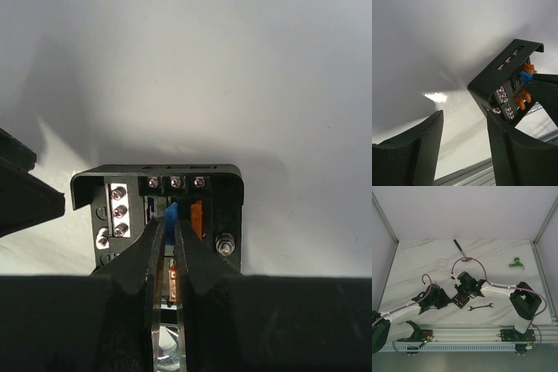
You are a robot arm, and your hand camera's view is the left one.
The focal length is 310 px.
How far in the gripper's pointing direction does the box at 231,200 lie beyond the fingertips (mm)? 7 millimeters
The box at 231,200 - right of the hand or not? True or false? True
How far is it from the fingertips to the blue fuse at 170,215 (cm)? 1.2 centimeters
